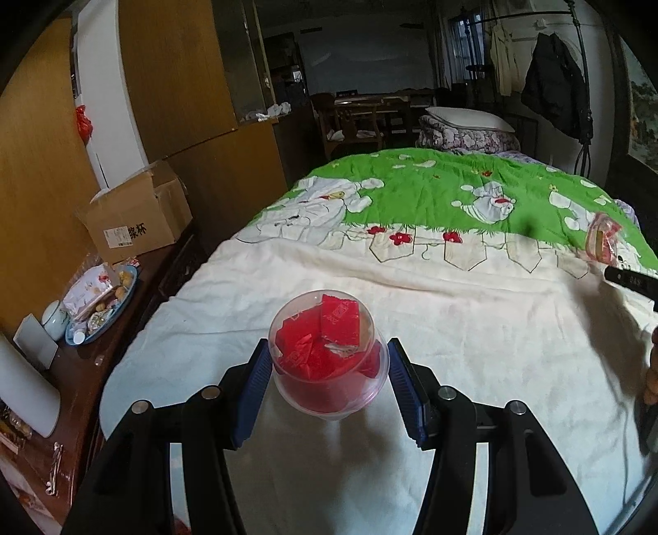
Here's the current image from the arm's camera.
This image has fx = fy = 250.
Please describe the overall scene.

A robot gripper holds a clear round container with red contents above a bed with a white and green cover. On the left, a dark wooden surface holds a cardboard box and a plate of small items. Behind the bed there are a table, chairs and clothes hanging on a rack.

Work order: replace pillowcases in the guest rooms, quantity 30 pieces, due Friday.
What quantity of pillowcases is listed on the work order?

30 pieces

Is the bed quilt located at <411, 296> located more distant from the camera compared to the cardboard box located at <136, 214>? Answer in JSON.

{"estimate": false}

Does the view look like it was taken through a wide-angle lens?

Yes, the edges look curved.

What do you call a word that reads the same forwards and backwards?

It is called a palindrome.

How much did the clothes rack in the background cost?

I can't tell its price from the photo.

